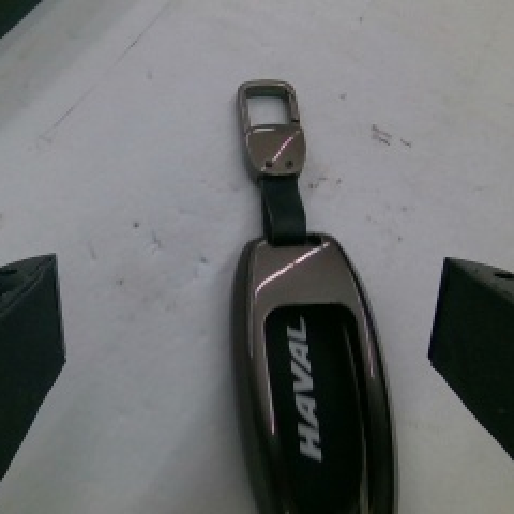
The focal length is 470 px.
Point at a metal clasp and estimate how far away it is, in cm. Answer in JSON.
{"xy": [275, 140], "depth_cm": 15.9}
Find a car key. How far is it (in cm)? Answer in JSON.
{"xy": [313, 401], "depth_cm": 12.6}
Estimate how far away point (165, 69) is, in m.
0.179
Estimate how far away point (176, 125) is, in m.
0.170
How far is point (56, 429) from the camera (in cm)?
13.1
